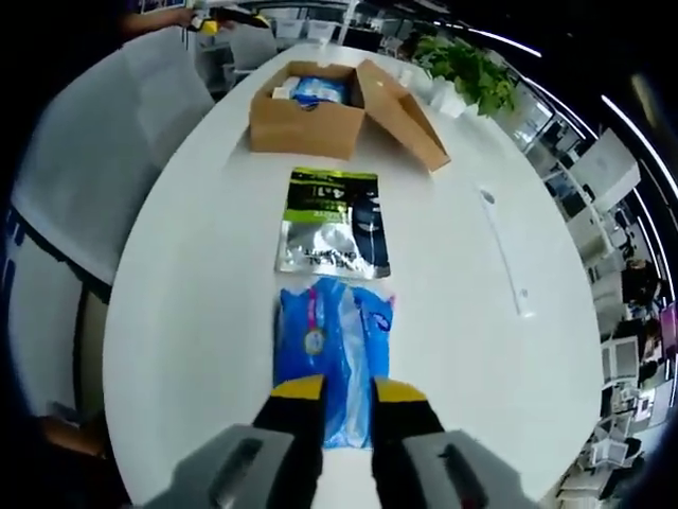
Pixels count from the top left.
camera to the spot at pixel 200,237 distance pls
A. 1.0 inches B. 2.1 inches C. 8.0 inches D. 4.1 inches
C.

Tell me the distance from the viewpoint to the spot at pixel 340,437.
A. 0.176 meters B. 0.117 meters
B.

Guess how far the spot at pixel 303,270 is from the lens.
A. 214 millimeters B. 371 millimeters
A.

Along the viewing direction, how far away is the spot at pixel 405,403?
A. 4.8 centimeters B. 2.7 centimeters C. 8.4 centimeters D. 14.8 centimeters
C.

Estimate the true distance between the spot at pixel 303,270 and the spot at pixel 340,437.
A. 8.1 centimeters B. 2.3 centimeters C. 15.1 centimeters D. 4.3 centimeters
C.

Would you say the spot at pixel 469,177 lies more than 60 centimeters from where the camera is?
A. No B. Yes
A.

